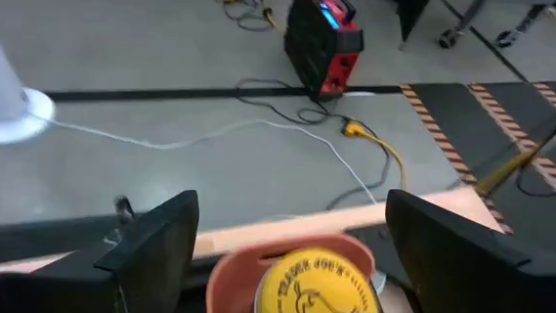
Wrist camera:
Figure out whether the surface at [526, 263] or the yellow-lidded jar at pixel [316, 287] is nearer the camera. Answer in a sentence. -> The surface at [526, 263] sits closer.
Figure out whether the surface at [86, 66] or the surface at [125, 152] is nearer the camera. Answer in a sentence. -> The surface at [125, 152] sits closer.
Figure out whether the surface at [76, 41] or the surface at [492, 224] is nearer the camera. Answer in a sentence. -> The surface at [492, 224] sits closer.
What's the as-the-crow-flies distance from the yellow-lidded jar at pixel [316, 287] to the surface at [294, 141]? Round it. Tell me briefly. -> Close to 1.3 metres.
For this image, determine the depth of the surface at [294, 141]. Round it. Answer in a sentence. -> It's roughly 1.5 metres from the lens.
